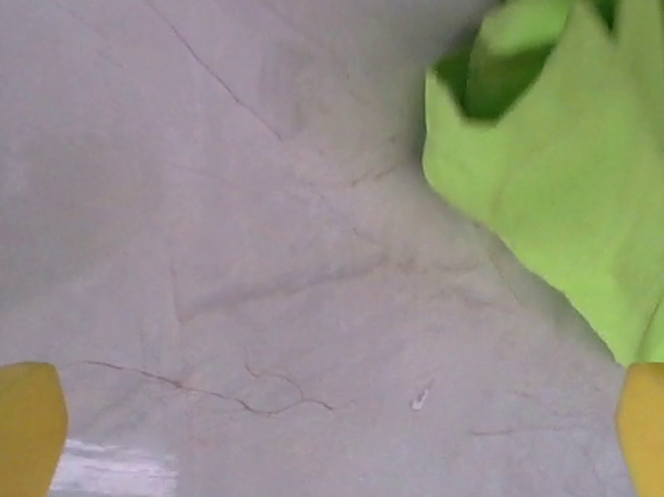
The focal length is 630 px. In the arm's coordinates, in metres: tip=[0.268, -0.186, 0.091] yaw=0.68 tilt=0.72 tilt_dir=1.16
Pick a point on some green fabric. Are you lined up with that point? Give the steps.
Green fabric: pixel (645, 121)
Spot straight below the gripper: (153, 276)
Gap right in the picture ~ 0.113 m
Gap up in the picture ~ 0.033 m
Picture right, in the arm's axes = (cos(yaw), sin(yaw)) = (cos(0.68), sin(0.68)) = (0.778, 0.629)
Picture up, in the arm's axes = (-sin(yaw), cos(yaw)) = (-0.629, 0.778)
Move = gap right * picture right + gap up * picture up = 0.113 * (0.778, 0.629) + 0.033 * (-0.629, 0.778) = (0.067, 0.097) m
Goal = tip + move = (0.268, -0.186) + (0.067, 0.097) = (0.335, -0.089) m
Distance to move = sqrt(0.067**2 + 0.097**2) = 0.118 m
Lined up (within 0.02 m)? 0.118 >= 0.02, so no
